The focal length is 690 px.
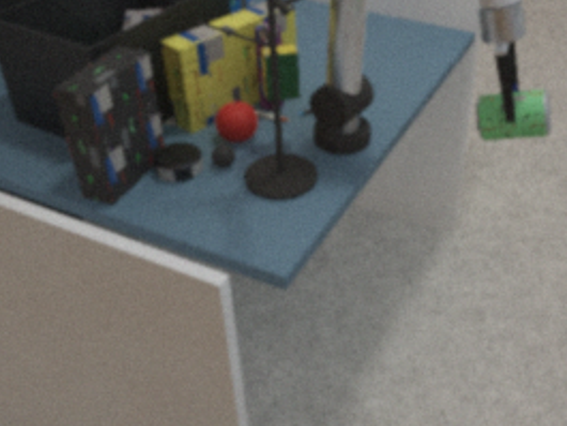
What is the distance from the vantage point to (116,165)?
1.190 meters

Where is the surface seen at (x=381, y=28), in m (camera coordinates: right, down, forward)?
(0.251, -0.473, 1.730)

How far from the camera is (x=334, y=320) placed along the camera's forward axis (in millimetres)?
1887

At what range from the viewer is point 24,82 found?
4.431 ft

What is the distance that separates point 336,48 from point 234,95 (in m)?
0.302

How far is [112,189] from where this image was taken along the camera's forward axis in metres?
1.197

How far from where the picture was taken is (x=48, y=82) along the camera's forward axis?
4.292 feet

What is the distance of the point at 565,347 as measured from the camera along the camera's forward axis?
1760 millimetres

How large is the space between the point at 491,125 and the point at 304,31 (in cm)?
80.8

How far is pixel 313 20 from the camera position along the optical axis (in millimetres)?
1784

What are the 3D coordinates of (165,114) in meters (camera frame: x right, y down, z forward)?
(-0.234, -0.199, 1.408)

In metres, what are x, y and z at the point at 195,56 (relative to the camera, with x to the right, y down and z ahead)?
(-0.162, -0.291, 1.293)

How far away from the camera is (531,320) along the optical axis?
184.0 centimetres

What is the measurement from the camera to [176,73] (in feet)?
4.294
